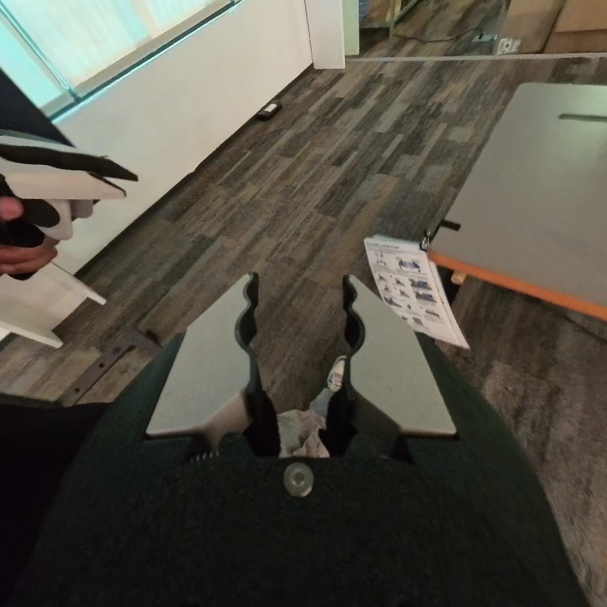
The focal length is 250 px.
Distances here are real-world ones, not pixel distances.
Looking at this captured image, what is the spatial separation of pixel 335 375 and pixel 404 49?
364.5 centimetres

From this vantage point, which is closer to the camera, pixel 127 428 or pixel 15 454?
pixel 127 428

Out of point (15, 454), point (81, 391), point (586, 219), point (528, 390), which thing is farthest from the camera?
point (528, 390)

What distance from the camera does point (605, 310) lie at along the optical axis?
0.449 m

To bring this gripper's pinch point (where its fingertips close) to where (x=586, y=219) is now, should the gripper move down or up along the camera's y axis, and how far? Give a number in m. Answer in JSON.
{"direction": "up", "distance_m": 0.162}

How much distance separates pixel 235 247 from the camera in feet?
5.788

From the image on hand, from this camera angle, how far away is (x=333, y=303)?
4.539 ft

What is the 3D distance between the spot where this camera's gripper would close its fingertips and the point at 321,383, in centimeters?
110.8

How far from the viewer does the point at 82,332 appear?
1.655m

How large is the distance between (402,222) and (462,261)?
113.9 centimetres

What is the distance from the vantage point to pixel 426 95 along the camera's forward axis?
222.5 centimetres

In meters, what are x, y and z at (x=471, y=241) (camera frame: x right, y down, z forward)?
(0.373, -0.138, 0.565)

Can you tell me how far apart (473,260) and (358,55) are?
3.680 m

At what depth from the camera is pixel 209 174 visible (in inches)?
90.86

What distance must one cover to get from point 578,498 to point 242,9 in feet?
11.963

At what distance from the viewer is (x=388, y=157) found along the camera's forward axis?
1.909 meters

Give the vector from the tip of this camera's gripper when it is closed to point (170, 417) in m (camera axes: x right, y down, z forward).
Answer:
(-0.033, 0.044, -0.087)

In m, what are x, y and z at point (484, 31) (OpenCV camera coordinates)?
(1.850, -2.778, 2.603)

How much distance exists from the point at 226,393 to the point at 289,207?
1.925m

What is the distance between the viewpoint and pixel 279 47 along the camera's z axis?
8.351ft

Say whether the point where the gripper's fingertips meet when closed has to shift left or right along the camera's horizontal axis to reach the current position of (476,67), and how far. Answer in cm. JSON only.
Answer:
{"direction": "right", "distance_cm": 155.8}

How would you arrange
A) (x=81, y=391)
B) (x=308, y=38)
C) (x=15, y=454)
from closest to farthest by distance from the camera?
1. (x=15, y=454)
2. (x=81, y=391)
3. (x=308, y=38)

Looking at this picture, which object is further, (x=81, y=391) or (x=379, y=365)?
(x=81, y=391)

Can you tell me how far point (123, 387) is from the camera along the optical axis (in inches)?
54.56

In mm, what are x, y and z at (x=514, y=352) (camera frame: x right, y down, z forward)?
(901, 211, 1087)

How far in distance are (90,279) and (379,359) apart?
2436 millimetres

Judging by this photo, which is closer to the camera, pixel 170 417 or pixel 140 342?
pixel 170 417
